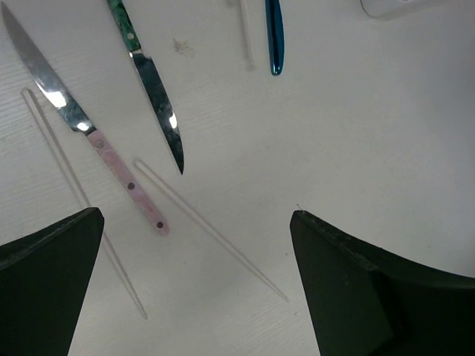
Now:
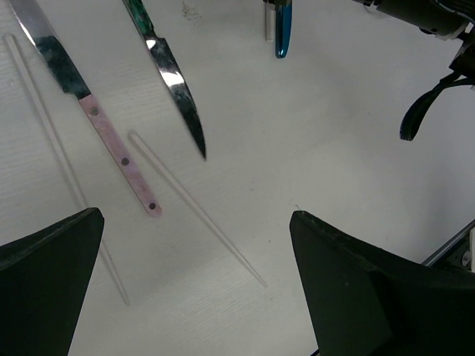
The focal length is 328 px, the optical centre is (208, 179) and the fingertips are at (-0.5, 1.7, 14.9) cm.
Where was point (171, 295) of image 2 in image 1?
[188, 309]
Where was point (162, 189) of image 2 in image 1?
[169, 209]
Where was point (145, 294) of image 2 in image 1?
[162, 308]
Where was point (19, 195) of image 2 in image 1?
[42, 221]
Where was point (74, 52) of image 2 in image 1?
[81, 95]
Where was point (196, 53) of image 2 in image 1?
[189, 81]
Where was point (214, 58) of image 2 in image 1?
[208, 83]
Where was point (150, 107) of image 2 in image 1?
[151, 135]
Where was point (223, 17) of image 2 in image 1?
[213, 46]
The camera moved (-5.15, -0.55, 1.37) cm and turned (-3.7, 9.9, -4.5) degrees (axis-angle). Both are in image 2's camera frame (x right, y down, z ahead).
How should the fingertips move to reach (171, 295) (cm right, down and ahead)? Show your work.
In image 1: (188, 309)
Lens distortion: small
With the camera's turn undone = (188, 309) rotated by (3.7, -9.9, 4.5) degrees = (122, 284)
Shift in x = 122 − 171 = -49 px
Pixels from centre = 122 − 208 = -86 px
Depth = (focal length × move right − pixels from centre × move ahead) / shift = (328 × (-5.15) − (-86) × 1.37) / (-49) = (-1689.2 − (-117.82)) / (-49) = -1571.38 / (-49) = 32.1 cm
Right of the camera = (x − centre x) × depth / focal length = (171 − 208) × 32.1 / 328 = -3.6 cm
Down from the camera = (y − centre y) × depth / focal length = (295 − 179) × 32.1 / 328 = 11.4 cm
From the fingertips = (right, down, depth) − fingertips = (-3.6, 11.4, 32.1) − (-0.5, 1.7, 14.9) = (-3.1, 9.7, 17.2) cm
Would closing now pinch that exact spot? no
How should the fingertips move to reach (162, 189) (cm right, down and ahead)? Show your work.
In image 1: (169, 209)
Lens distortion: small
With the camera's turn undone = (169, 209) rotated by (3.7, -9.9, 4.5) degrees = (109, 183)
Shift in x = 109 − 162 = -53 px
Pixels from centre = 109 − 208 = -99 px
Depth = (focal length × move right − pixels from centre × move ahead) / shift = (328 × (-5.15) − (-99) × 1.37) / (-53) = (-1689.2 − (-135.63)) / (-53) = -1553.57 / (-53) = 29.3 cm
Right of the camera = (x − centre x) × depth / focal length = (162 − 208) × 29.3 / 328 = -4.1 cm
Down from the camera = (y − centre y) × depth / focal length = (189 − 179) × 29.3 / 328 = 0.9 cm
From the fingertips = (right, down, depth) − fingertips = (-4.1, 0.9, 29.3) − (-0.5, 1.7, 14.9) = (-3.6, -0.8, 14.4) cm
Would closing now pinch that exact spot? no
